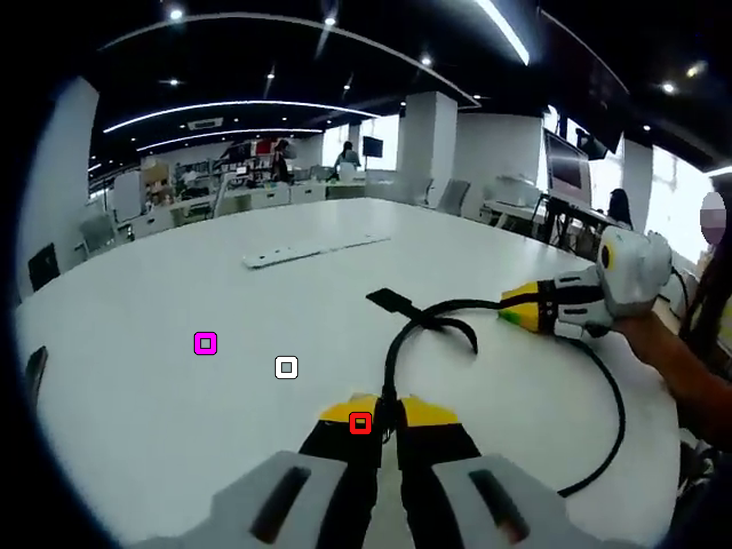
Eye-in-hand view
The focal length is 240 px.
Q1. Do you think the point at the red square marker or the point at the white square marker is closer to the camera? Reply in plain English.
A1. Should be the point at the red square marker.

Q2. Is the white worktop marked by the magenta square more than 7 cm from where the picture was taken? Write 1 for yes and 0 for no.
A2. 1

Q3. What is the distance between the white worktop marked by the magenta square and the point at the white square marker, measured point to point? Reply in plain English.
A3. About 9.1 cm, straight-line.

